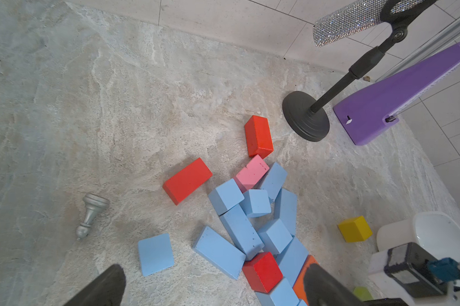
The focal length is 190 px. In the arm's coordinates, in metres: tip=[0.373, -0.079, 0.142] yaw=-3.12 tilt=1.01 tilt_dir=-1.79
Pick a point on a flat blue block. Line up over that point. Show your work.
Flat blue block: at (156, 253)
Where the gripper would land: (171, 271)
Offset right in the image: about -0.020 m
Offset up in the image: about 0.013 m
Image right, in the arm's axes = (cos(yaw), sin(yaw)) = (cos(-3.12), sin(-3.12)) = (-1.000, -0.022)
Image up, in the arm's axes = (-sin(yaw), cos(yaw)) = (0.022, -1.000)
Move = offset right * image right + offset up * image up = -0.020 * (-1.000, -0.022) + 0.013 * (0.022, -1.000) = (0.020, -0.013) m
New position = tip + move = (0.373, -0.079) + (0.020, -0.013) = (0.393, -0.092) m
Length of the move = sqrt(0.020^2 + (-0.013)^2) = 0.024 m
Lined up to begin with (within 0.02 m)? 0.024 >= 0.02, so no
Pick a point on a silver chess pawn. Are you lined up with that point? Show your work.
Silver chess pawn: at (90, 217)
Where the gripper would land: (171, 271)
Offset right in the image: about -0.085 m
Offset up in the image: about 0.043 m
Image right, in the arm's axes = (cos(yaw), sin(yaw)) = (cos(-3.12), sin(-3.12)) = (-1.000, -0.022)
Image up, in the arm's axes = (-sin(yaw), cos(yaw)) = (0.022, -1.000)
Move = offset right * image right + offset up * image up = -0.085 * (-1.000, -0.022) + 0.043 * (0.022, -1.000) = (0.086, -0.041) m
New position = tip + move = (0.373, -0.079) + (0.086, -0.041) = (0.459, -0.120) m
Length of the move = sqrt(0.086^2 + (-0.041)^2) = 0.095 m
Lined up (within 0.02 m)? 0.095 >= 0.02, so no
